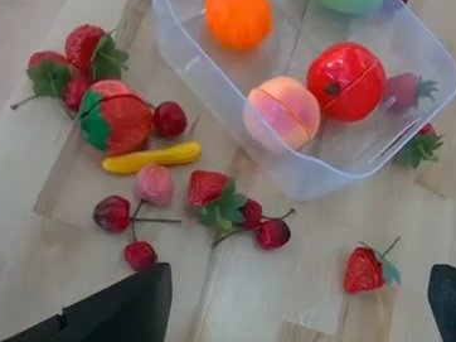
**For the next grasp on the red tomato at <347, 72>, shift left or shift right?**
Confirmed: right.

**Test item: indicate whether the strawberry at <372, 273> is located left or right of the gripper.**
Right, that's it.

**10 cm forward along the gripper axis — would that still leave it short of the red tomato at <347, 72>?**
yes

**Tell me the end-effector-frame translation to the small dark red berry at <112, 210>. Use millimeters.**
It's 106 mm left, 32 mm down and 142 mm forward.

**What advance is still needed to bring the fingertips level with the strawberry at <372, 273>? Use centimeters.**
Roughly 15.5 cm.

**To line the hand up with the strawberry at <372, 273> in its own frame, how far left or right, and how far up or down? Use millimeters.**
In gripper coordinates, pointing the fingers straight at the strawberry at <372, 273> calls for a shift of 63 mm right and 83 mm down.

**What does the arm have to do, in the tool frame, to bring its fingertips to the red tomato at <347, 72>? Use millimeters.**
In the gripper's own frame, the offset from the fingertips to the red tomato at <347, 72> is 48 mm right, 48 mm up and 215 mm forward.

